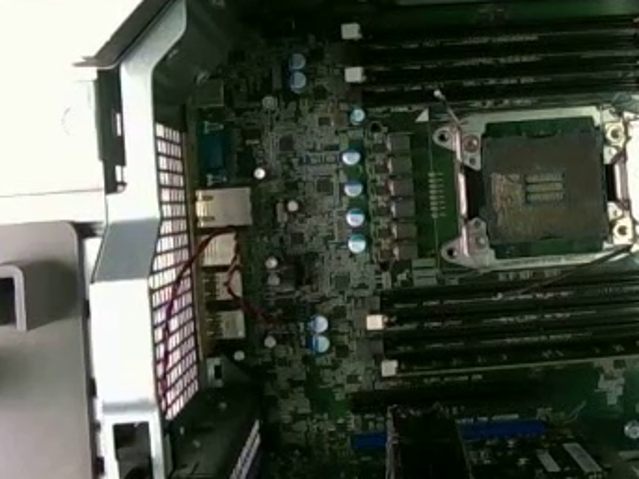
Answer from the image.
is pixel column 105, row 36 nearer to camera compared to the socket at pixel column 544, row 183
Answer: yes
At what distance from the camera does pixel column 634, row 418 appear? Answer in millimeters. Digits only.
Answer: 352
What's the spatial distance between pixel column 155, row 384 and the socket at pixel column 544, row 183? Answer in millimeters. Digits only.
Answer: 215
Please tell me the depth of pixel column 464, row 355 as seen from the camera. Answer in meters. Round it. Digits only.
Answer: 0.35
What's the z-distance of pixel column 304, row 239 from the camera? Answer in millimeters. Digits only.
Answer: 357
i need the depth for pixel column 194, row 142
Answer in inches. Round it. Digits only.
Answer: 13
